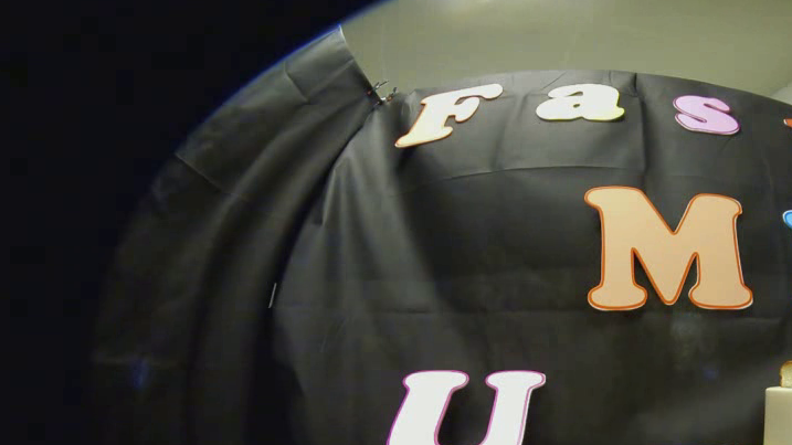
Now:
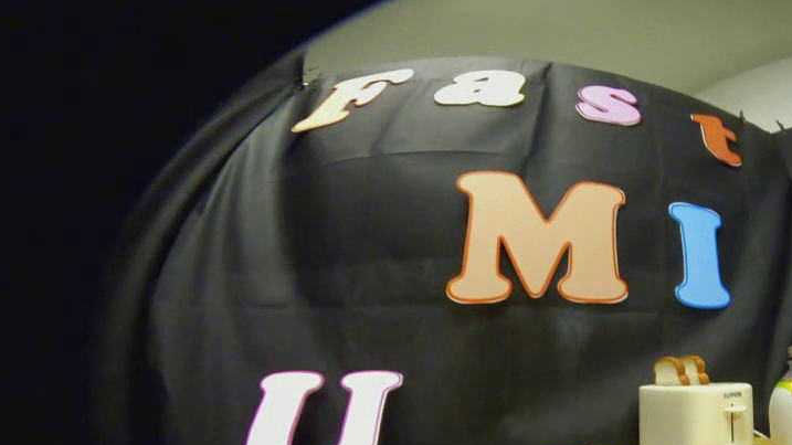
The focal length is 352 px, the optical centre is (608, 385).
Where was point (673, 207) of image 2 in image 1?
[786, 214]
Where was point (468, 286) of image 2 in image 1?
[608, 294]
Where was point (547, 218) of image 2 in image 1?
[673, 229]
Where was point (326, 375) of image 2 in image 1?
[471, 375]
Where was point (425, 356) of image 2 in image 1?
[566, 357]
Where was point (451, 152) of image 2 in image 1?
[570, 168]
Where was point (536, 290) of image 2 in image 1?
[669, 298]
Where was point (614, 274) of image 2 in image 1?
[740, 282]
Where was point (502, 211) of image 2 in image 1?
[631, 224]
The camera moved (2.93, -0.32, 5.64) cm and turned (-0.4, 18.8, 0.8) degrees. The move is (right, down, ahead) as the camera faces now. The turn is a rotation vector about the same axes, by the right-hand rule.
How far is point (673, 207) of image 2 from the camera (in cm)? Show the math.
In image 1: (786, 214)
Lens distortion: too large to triangulate
Estimated depth ≈ 73.4 cm
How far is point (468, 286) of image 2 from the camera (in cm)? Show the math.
In image 1: (608, 294)
Lens distortion: too large to triangulate
Estimated depth ≈ 57.4 cm
